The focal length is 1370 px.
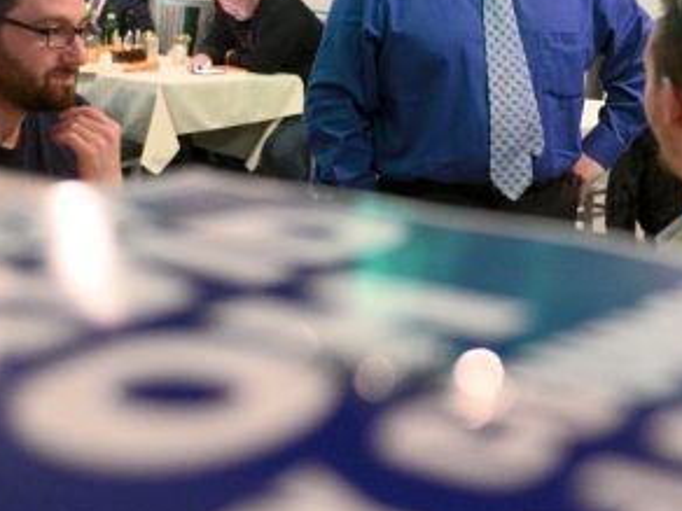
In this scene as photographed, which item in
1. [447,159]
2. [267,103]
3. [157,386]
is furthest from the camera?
[267,103]

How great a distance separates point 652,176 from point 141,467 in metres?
2.61

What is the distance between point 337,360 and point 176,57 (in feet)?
17.6

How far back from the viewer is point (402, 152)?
2632mm

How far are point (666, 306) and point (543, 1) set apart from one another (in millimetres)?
2223

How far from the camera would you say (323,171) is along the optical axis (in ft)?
8.78

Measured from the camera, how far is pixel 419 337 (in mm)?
486

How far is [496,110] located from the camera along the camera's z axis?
2.57 m

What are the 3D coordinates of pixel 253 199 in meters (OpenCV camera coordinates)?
(-0.04, -0.03, 0.68)

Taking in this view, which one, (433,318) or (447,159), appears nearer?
(433,318)

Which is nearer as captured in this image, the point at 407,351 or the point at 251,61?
the point at 407,351

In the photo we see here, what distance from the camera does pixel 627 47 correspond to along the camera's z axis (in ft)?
9.26

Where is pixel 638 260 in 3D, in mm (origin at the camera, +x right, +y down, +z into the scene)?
(125, 3, 568)

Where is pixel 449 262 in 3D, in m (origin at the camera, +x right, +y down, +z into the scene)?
(0.05, 0.00, 0.57)

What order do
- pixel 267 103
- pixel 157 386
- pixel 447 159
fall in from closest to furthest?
pixel 157 386 < pixel 447 159 < pixel 267 103

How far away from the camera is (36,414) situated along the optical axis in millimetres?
443

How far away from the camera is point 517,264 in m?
0.56

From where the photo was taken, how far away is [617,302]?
510 millimetres

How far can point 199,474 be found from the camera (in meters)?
0.40

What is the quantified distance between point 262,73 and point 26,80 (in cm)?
353

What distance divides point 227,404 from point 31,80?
189cm

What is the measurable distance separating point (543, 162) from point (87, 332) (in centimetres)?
219

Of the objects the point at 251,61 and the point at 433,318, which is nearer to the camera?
the point at 433,318
